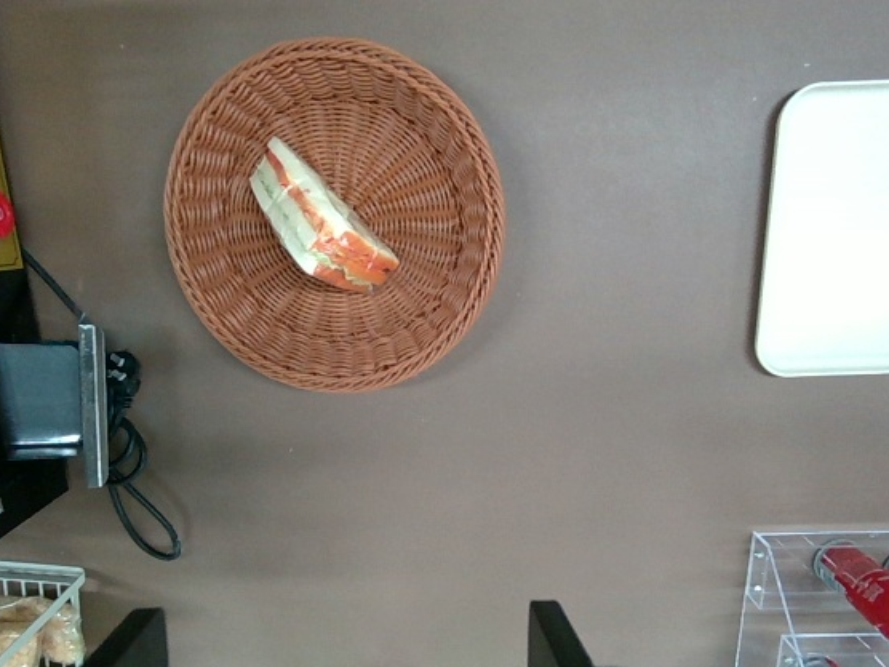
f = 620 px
Query: Determine the physical width of the basket at (384, 131). I need it in inches.
Result: It measures about 11 inches.
Query: how far is it the basket at (384, 131) to the bottle rack at (793, 616)
I need it in inches.
Result: About 26 inches, straight-line.
